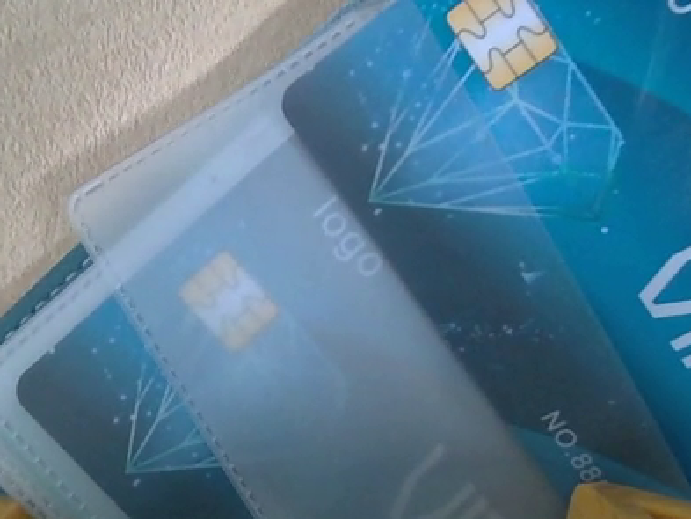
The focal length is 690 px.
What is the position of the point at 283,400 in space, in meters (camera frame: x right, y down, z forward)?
(-0.008, 0.019, 0.091)

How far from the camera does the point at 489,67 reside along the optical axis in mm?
87

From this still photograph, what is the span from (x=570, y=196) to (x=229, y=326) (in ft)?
0.153

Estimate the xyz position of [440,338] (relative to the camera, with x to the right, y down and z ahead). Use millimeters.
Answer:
(12, 10, 91)

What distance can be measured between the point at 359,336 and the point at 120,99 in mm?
48

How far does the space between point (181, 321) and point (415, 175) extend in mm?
36

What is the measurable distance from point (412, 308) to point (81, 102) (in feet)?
0.181

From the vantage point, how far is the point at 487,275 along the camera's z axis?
0.296 feet

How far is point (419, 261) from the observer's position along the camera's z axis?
90 mm

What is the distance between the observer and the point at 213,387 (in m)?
0.090

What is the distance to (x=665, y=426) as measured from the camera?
9.0 centimetres

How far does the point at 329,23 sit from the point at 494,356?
52 mm

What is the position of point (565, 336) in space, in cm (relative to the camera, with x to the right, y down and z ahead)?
(2.8, 1.0, 9.0)

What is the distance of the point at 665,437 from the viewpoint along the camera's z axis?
0.297 ft

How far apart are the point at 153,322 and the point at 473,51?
0.054 m

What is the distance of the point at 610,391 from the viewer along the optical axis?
0.297ft

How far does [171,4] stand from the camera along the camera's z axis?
0.098m

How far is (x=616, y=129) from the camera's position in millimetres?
87
